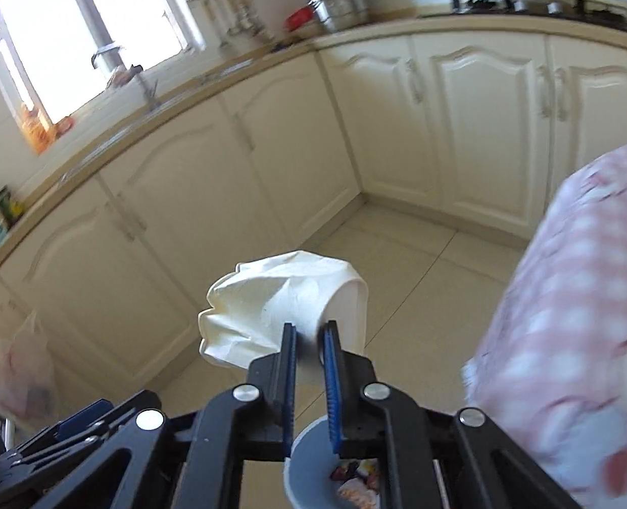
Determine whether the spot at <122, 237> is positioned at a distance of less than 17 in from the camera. no
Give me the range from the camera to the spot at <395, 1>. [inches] 41.8
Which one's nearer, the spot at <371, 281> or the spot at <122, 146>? spot at <122, 146>
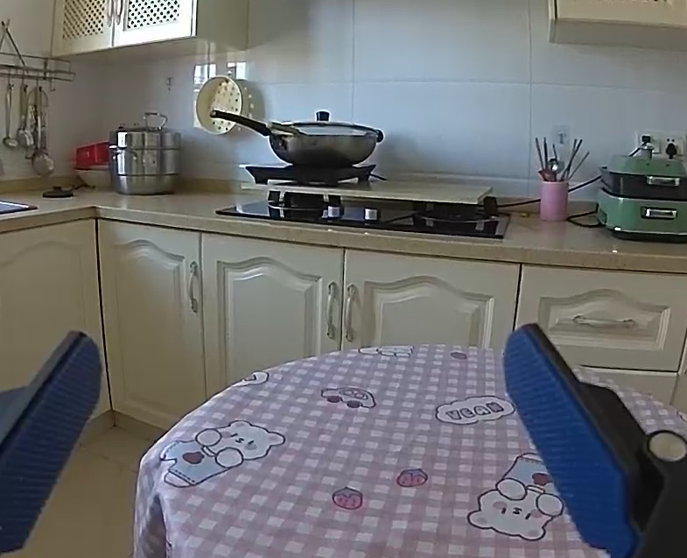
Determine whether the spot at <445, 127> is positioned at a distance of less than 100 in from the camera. yes
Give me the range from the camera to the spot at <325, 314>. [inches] 51.7
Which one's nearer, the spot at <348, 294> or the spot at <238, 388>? spot at <238, 388>
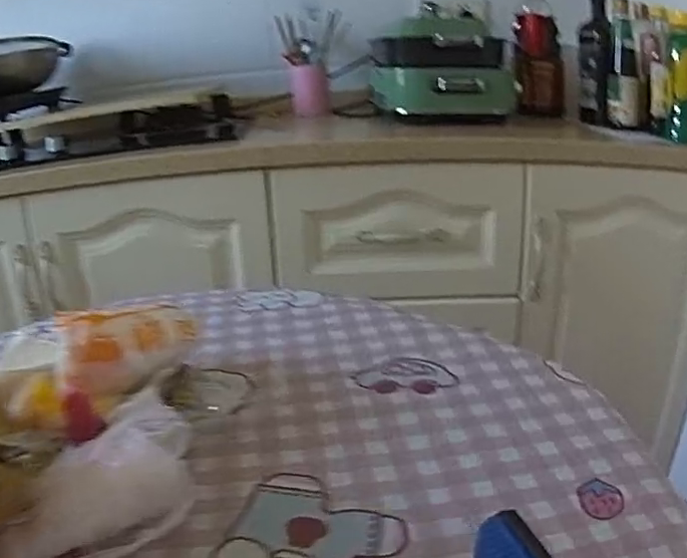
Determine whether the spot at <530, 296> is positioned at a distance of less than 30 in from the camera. no
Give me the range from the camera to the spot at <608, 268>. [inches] 39.4
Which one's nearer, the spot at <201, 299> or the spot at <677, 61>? spot at <201, 299>
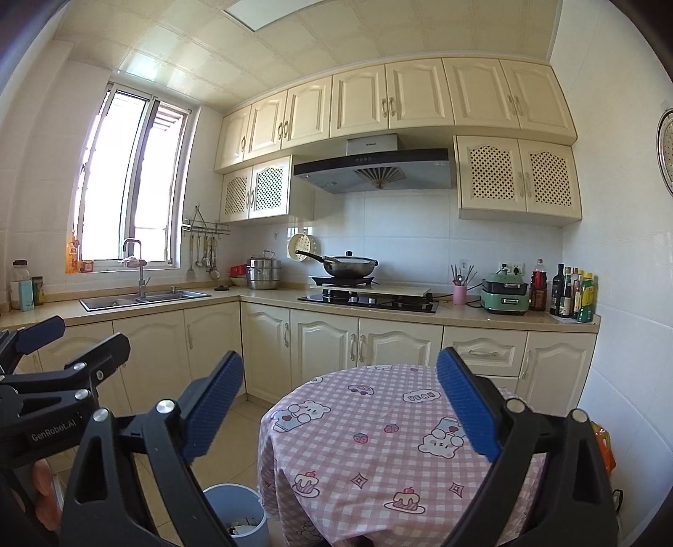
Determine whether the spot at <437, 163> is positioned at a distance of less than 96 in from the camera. yes
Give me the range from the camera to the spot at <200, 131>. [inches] 65.8
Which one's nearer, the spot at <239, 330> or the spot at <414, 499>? spot at <414, 499>
